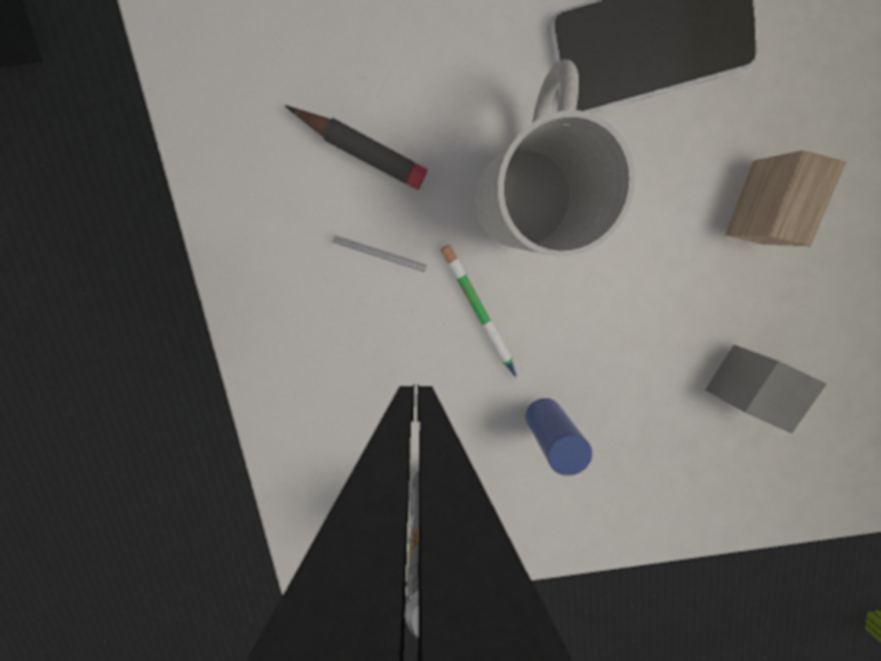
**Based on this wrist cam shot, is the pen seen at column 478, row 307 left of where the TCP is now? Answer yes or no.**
No.

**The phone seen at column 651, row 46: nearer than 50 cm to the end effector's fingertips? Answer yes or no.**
Yes.

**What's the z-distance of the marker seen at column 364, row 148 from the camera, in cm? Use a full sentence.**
The marker seen at column 364, row 148 lies at roughly 28.4 cm from the camera.

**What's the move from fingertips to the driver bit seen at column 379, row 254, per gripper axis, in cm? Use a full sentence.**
The fingertips will meet the driver bit seen at column 379, row 254 after a gripper-frame move of 2.9 cm to the left, 3.3 cm up and 18.3 cm forward.

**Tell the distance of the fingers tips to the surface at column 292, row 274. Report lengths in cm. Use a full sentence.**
The surface at column 292, row 274 lies roughly 21.4 cm from the fingertips.

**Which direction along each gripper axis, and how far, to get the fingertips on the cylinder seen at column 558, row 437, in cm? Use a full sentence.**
For the jaws to reach the cylinder seen at column 558, row 437, they need to travel 10.0 cm to the right, 9.2 cm down and 11.9 cm forward.

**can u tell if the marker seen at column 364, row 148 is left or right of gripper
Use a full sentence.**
To center on the marker seen at column 364, row 148, the arm must translate left.

